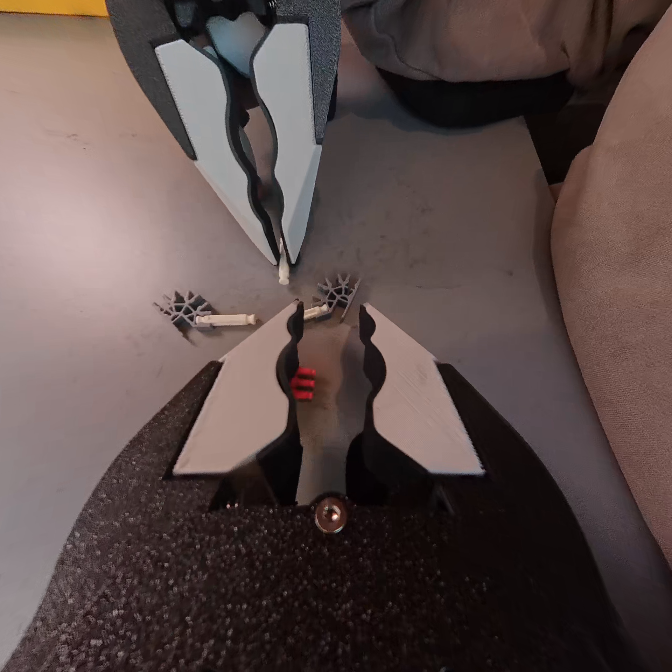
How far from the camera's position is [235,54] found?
136 mm

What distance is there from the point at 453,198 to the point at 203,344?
19.8 cm

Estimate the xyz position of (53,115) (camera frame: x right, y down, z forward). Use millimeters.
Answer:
(-214, -167, 213)

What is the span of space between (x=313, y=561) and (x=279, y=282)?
0.154m

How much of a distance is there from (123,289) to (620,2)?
0.370 metres

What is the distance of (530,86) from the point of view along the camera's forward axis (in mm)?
221

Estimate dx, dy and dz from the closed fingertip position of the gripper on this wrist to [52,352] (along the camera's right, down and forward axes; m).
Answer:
(-0.160, 0.024, 0.006)

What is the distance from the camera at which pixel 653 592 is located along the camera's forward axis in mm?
135

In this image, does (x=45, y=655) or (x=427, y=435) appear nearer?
(x=45, y=655)

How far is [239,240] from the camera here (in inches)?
7.37

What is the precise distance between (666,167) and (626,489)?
165 millimetres

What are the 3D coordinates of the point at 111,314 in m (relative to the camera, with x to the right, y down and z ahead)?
(-0.134, -0.013, 0.167)

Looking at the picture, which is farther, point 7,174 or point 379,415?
point 7,174

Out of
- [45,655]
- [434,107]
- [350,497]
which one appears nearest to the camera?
[45,655]

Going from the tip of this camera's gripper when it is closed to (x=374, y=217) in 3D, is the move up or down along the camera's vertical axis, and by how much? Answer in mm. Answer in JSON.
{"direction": "up", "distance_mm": 68}

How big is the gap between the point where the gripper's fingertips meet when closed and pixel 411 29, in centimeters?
20.2

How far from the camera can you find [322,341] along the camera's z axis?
168 millimetres

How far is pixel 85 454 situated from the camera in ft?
0.471

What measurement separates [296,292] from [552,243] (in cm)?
17.7

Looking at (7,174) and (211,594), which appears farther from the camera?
(7,174)

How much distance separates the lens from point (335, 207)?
19.9cm

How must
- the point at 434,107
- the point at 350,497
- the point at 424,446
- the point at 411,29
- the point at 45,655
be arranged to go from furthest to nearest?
1. the point at 434,107
2. the point at 411,29
3. the point at 350,497
4. the point at 424,446
5. the point at 45,655

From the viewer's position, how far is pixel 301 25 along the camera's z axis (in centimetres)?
11.4

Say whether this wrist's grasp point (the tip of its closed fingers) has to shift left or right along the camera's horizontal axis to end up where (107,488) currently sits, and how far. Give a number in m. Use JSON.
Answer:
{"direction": "left", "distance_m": 0.048}

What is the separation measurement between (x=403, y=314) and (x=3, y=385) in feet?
0.742

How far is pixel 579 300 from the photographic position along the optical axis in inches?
6.56

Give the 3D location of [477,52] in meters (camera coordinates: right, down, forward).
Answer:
(0.096, -0.193, 0.191)
